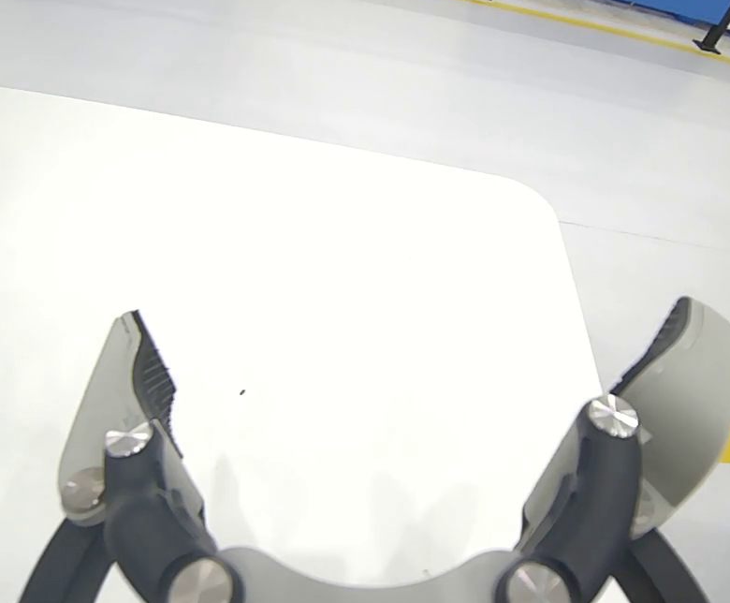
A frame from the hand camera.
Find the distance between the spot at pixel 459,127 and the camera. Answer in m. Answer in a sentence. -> The estimated depth of the spot at pixel 459,127 from the camera is 1.54m.
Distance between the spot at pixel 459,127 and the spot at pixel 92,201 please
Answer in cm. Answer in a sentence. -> The 3D distance between the spot at pixel 459,127 and the spot at pixel 92,201 comes to 142cm.
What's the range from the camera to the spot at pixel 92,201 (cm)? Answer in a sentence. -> The z-distance from the camera to the spot at pixel 92,201 is 34cm.
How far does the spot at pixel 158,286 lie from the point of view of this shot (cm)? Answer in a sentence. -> In this image, the depth of the spot at pixel 158,286 is roughly 30cm.
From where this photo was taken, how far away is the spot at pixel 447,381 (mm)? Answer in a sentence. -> Along the camera's viewing axis, the spot at pixel 447,381 is 286mm out.
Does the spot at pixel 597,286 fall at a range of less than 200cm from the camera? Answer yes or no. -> Yes.
